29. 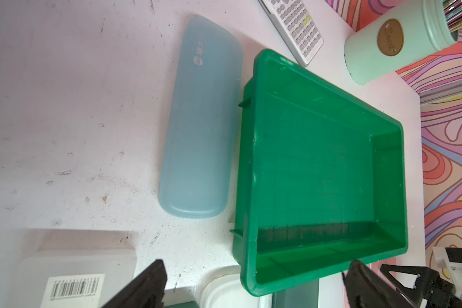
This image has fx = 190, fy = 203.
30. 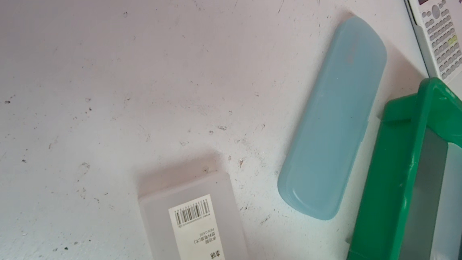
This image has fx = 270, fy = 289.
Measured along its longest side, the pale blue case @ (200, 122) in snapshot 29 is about 21.6 cm.
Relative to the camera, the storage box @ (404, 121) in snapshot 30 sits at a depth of 30.8 cm.
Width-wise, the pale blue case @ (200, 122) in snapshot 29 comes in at 7.6 cm.
